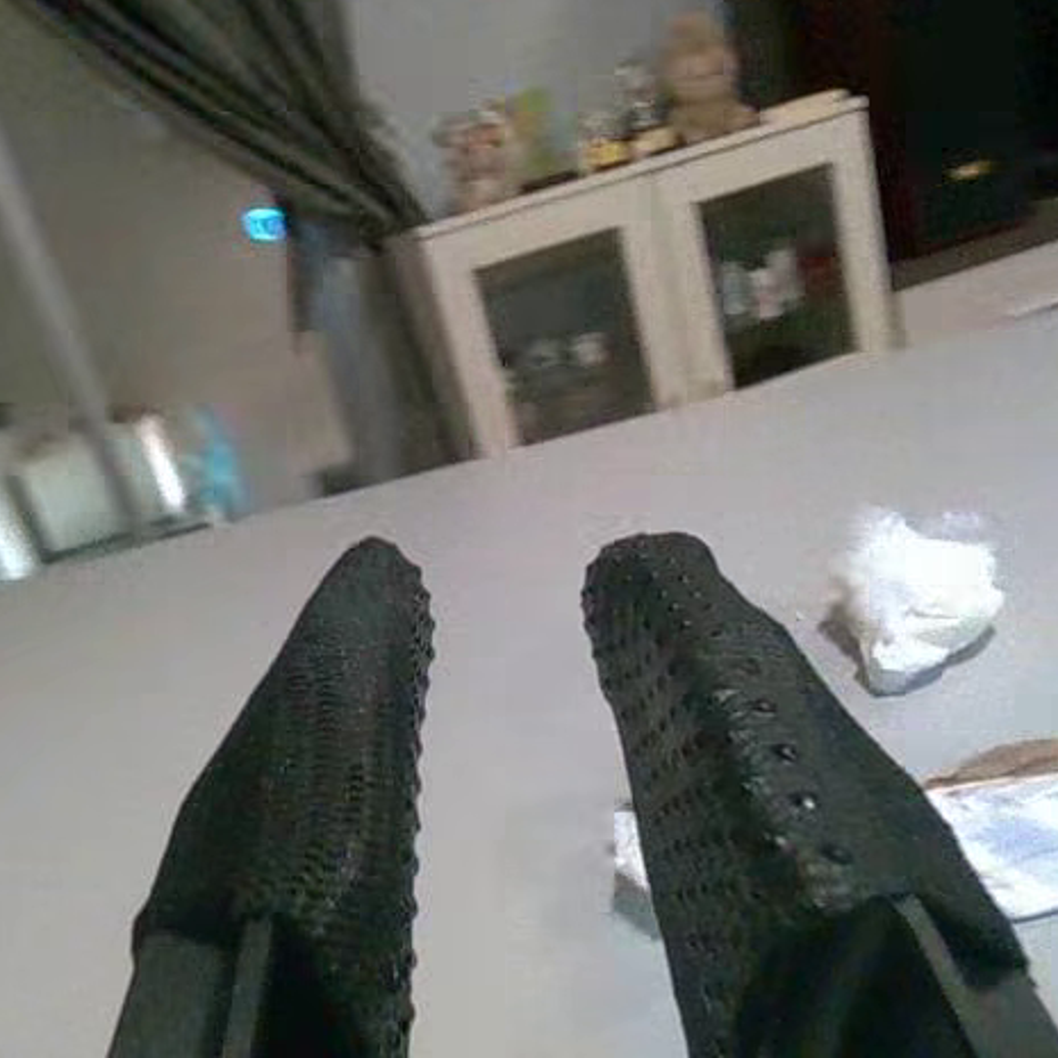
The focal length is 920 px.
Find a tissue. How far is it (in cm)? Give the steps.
Pixel: (920, 597)
Opposite edges: (844, 616), (993, 556)
Size in the image = sqrt((993 - 844)^2 + (616 - 556)^2) = 161 px
Real size: about 5.2 cm
Depth = focal length * real size / size in the image = 920 * 5.2 / 161 = 29.7 cm
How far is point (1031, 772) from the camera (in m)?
0.23
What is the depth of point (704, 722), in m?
0.07
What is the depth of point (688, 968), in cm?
7.2
